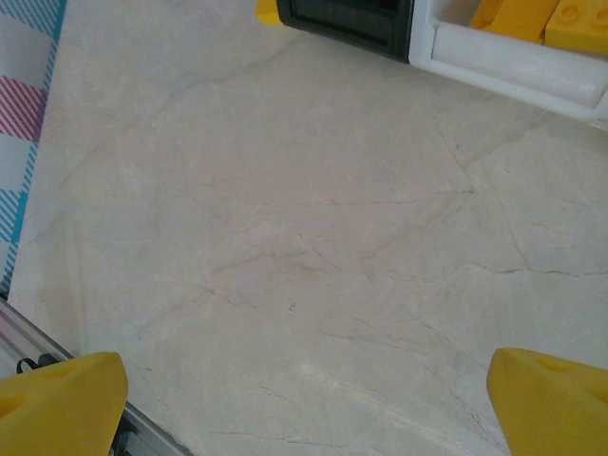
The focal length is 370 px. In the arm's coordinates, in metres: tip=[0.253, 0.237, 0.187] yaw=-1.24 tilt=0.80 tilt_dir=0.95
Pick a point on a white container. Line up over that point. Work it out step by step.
White container: at (564, 83)
Going straight down, the gripper lands at: (443, 319)
Offset right in the image: about 0.073 m
Offset up in the image: about 0.115 m
Image right, in the arm's axes = (cos(yaw), sin(yaw)) = (cos(-1.24), sin(-1.24)) = (0.325, -0.946)
Image up, in the arm's axes = (-sin(yaw), cos(yaw)) = (0.946, 0.325)
Move = offset right * image right + offset up * image up = 0.073 * (0.325, -0.946) + 0.115 * (0.946, 0.325) = (0.133, -0.032) m
Goal = tip + move = (0.253, 0.237) + (0.133, -0.032) = (0.386, 0.205) m
Distance to move = sqrt(0.133^2 + (-0.032)^2) = 0.137 m
Already lined up (within 0.02 m)? 0.137 >= 0.02, so no
